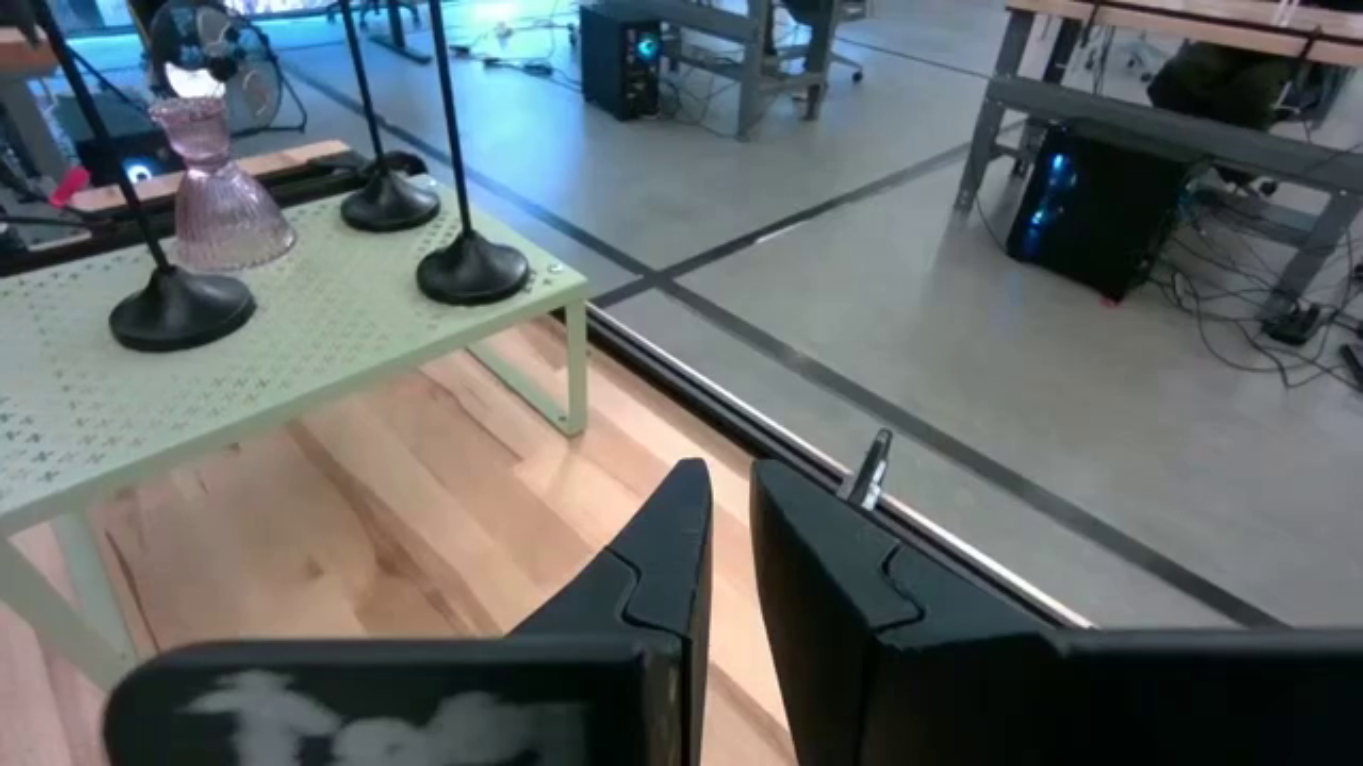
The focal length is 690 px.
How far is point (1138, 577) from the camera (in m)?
1.480
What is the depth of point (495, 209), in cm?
272.4
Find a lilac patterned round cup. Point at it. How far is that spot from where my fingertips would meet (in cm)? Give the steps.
Where the fingertips would meet: pixel (744, 498), depth ≈ 10.9 cm
Lilac patterned round cup: pixel (235, 232), depth ≈ 42.3 cm
Ahead = object depth − fingertip depth = 42.3 − 10.9 = 31.4 cm
Right of the fingertips ≈ -28.3 cm
Down from the fingertips ≈ -10.9 cm
Distance = √(ahead² + right² + down²) = √(31.4² + (-28.3)² + (-10.9)²) = 43.7 cm
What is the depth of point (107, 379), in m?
0.338
